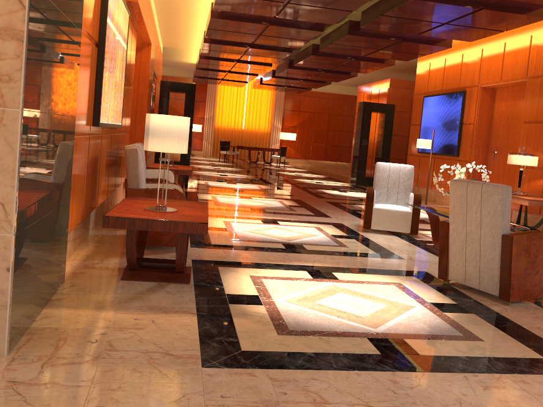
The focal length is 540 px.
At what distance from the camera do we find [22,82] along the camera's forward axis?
2.50 meters

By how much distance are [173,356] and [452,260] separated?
2904 millimetres

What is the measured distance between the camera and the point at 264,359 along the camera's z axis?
9.57 ft

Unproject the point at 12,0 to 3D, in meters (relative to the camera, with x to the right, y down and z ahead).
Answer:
(-1.20, -0.94, 2.45)

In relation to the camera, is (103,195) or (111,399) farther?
(103,195)

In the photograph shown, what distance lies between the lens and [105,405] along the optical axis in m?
2.30

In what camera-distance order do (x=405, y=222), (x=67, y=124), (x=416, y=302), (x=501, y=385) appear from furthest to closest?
(x=405, y=222) → (x=416, y=302) → (x=67, y=124) → (x=501, y=385)

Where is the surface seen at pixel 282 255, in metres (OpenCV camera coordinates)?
(0.11, 0.52, 5.53)

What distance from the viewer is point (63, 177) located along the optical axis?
359 cm

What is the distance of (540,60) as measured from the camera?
939 centimetres

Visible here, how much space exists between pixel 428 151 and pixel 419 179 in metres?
0.87

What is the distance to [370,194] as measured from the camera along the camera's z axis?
746 centimetres

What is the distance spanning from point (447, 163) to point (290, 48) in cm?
462

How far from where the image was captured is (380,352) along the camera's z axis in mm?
3173

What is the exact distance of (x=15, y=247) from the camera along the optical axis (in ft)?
8.57

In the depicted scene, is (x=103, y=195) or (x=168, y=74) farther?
(x=168, y=74)

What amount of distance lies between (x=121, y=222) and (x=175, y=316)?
784 millimetres

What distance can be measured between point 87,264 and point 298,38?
7.99 m

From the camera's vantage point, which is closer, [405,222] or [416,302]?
[416,302]

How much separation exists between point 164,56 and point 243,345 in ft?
68.5

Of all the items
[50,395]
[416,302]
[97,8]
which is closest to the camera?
[50,395]

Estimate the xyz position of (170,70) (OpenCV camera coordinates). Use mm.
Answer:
(-4900, -6474, 25996)

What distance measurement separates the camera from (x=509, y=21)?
8235mm
